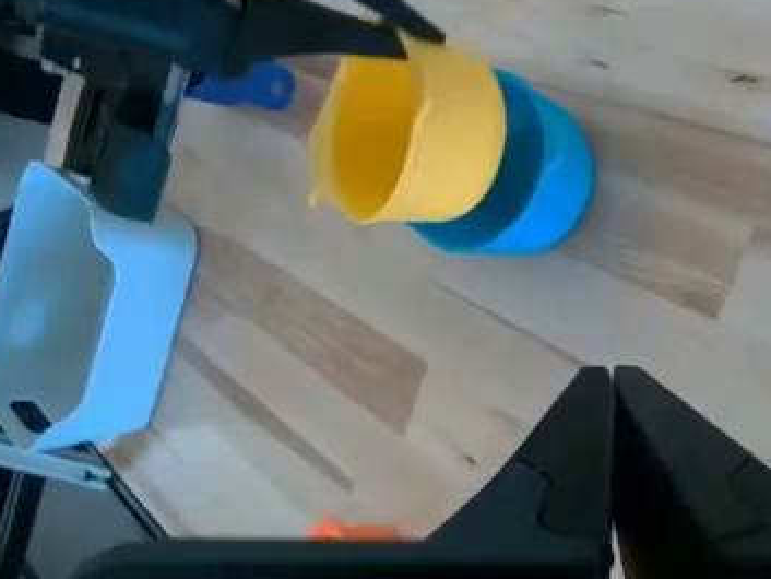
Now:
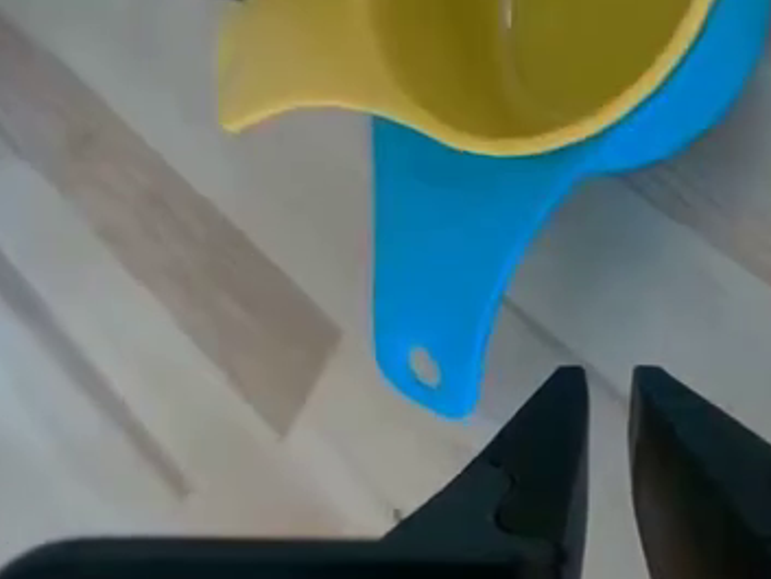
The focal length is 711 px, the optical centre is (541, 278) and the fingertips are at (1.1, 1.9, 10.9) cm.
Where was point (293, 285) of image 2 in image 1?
[398, 344]
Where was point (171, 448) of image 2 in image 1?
[340, 464]
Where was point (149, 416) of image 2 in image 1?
[325, 448]
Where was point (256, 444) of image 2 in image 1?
[389, 445]
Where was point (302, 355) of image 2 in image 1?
[408, 382]
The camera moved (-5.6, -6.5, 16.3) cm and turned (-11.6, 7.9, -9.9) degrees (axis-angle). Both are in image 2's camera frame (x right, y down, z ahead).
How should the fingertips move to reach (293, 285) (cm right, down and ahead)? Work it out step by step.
Same point in image 1: (398, 344)
Lens distortion: small
With the camera's turn undone = (398, 344) rotated by (11.6, -7.9, 9.9) degrees = (294, 164)
Parallax in y = 164 − 285 = -121 px
Pixels from centre = 164 − 278 = -114 px
Depth = (focal length × move down − pixels from centre × move ahead) ÷ parallax = (711 × (-6.5) − (-114) × 16.3) ÷ (-121) = (-4621.5 − (-1858.2)) ÷ (-121) = -2763.3 ÷ (-121) = 22.8 cm
Right of the camera = (x − centre x) × depth ÷ focal length = (293 − 541) × 22.8 ÷ 711 = -8.0 cm
Down from the camera = (y − centre y) × depth ÷ focal length = (285 − 278) × 22.8 ÷ 711 = 0.2 cm
From the fingertips = (right, down, depth) − fingertips = (-8.0, 0.2, 22.8) − (1.1, 1.9, 10.9) = (-9.1, -1.7, 11.9) cm
Between the fingers? no
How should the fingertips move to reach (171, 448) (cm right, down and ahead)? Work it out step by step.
Same point in image 1: (340, 464)
Lens distortion: small
With the camera's turn undone = (340, 464) rotated by (11.6, -7.9, 9.9) degrees = (219, 276)
Parallax in y = 276 − 448 = -172 px
Pixels from centre = 276 − 278 = -2 px
Depth = (focal length × move down − pixels from centre × move ahead) ÷ parallax = (711 × (-6.5) − (-2) × 16.3) ÷ (-172) = (-4621.5 − (-32.6)) ÷ (-172) = -4588.9 ÷ (-172) = 26.7 cm
Right of the camera ≈ -14.1 cm
Down from the camera ≈ 6.5 cm
From the fingertips = (right, down, depth) − fingertips = (-14.1, 6.5, 26.7) − (1.1, 1.9, 10.9) = (-15.2, 4.6, 15.8) cm
Between the fingers? no
